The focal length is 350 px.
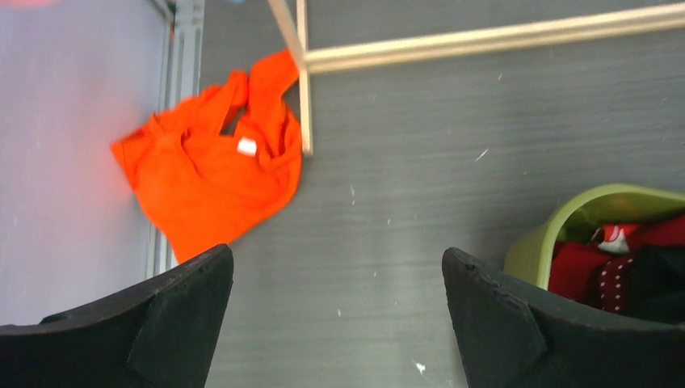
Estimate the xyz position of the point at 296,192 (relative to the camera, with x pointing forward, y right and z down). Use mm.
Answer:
(507, -67, -5)

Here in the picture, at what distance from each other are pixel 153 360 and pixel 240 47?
581mm

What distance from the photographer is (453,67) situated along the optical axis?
52.0 cm

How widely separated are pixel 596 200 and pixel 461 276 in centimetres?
26.1

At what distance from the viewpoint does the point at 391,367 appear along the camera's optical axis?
44.2 cm

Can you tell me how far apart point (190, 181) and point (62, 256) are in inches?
6.67

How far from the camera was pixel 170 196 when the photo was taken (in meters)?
0.48

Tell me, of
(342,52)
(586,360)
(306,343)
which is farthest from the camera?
(342,52)

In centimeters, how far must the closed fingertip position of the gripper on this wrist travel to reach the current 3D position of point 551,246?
22.9

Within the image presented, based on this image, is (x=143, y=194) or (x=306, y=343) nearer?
(x=306, y=343)

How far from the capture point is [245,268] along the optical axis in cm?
49.2

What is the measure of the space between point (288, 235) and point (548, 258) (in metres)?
0.32

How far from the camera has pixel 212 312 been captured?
0.12 m

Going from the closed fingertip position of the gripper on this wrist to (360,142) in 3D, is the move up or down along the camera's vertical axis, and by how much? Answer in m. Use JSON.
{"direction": "up", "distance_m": 0.097}

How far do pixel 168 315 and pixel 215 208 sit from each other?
40.2 cm

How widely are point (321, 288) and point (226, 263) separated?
1.151ft

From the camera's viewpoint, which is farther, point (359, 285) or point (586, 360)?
point (359, 285)

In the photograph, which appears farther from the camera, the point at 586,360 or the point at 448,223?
the point at 448,223

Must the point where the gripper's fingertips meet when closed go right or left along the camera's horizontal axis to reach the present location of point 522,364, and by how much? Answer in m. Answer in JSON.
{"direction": "right", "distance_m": 0.046}

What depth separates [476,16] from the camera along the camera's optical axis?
0.54m

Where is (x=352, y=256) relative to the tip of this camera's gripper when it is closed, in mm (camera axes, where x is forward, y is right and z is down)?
(329, 17, 64)

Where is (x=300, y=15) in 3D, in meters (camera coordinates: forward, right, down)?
(0.548, -0.066, -0.285)

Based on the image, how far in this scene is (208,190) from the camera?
46.8 cm

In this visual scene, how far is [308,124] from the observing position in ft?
1.65

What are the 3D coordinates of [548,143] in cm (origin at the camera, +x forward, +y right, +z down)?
(48.0, 28.6, -7.3)

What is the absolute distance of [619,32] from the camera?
493mm

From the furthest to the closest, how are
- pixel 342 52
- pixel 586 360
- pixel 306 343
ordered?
pixel 342 52
pixel 306 343
pixel 586 360
